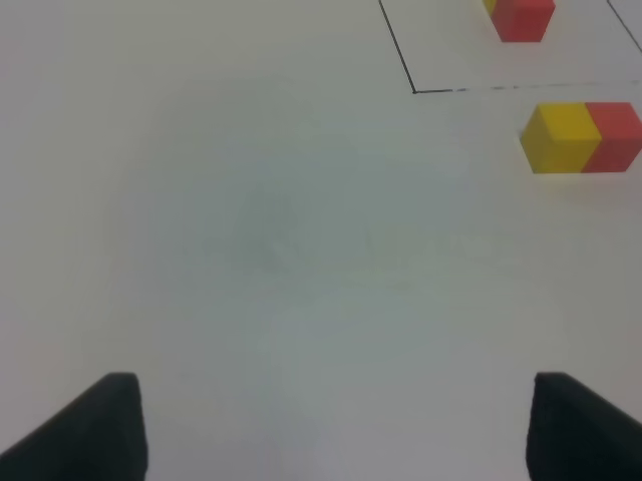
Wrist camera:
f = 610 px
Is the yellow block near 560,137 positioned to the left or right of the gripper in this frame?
The yellow block near 560,137? right.
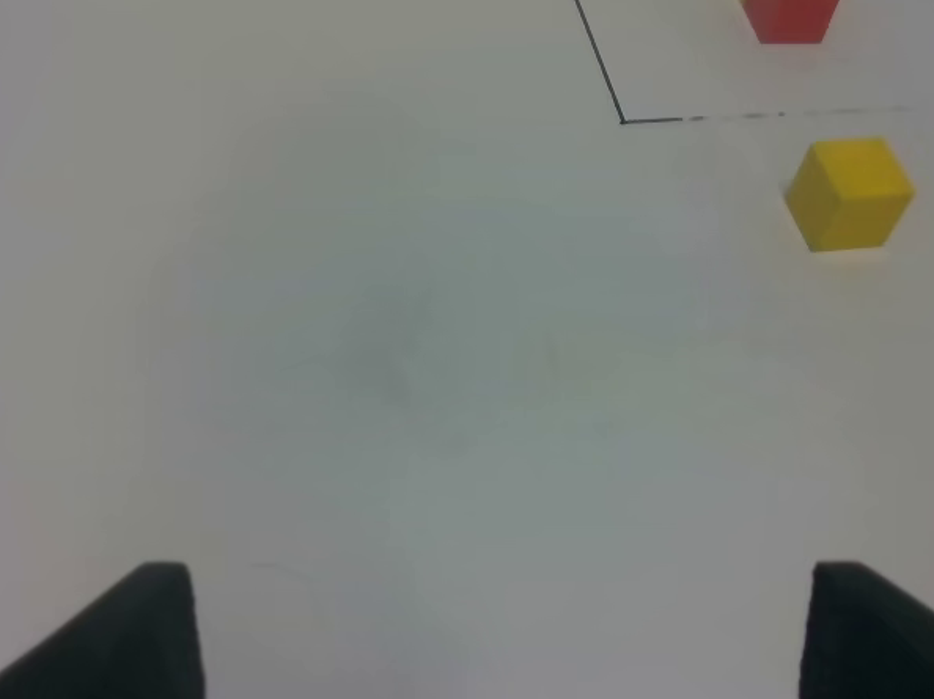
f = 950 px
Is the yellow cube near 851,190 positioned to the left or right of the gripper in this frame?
The yellow cube near 851,190? right.
